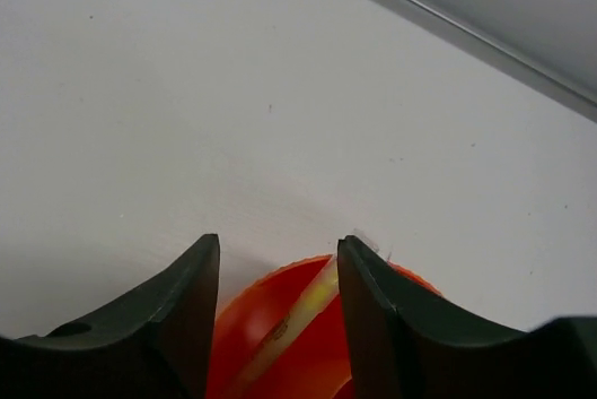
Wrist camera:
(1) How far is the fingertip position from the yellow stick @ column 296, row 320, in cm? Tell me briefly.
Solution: Straight-line range from the fingertips to the yellow stick @ column 296, row 320: 4.2 centimetres.
